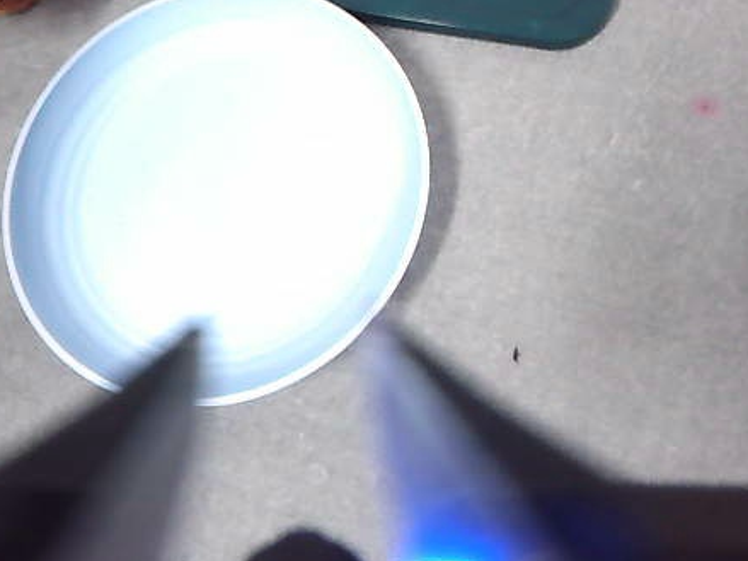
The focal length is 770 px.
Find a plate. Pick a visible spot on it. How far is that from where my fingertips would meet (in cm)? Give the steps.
Where the fingertips would meet: pixel (297, 369), depth ≈ 12.3 cm
Plate: pixel (218, 171), depth ≈ 36.8 cm
Ahead = object depth − fingertip depth = 36.8 − 12.3 = 24.5 cm
Right of the fingertips ≈ -3.6 cm
Down from the fingertips ≈ -3.6 cm
Total distance = √(ahead² + right² + down²) = √(24.5² + (-3.6)² + (-3.6)²) = 25.0 cm
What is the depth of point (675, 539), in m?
0.05
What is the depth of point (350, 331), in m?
0.32
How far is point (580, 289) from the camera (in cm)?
31.4
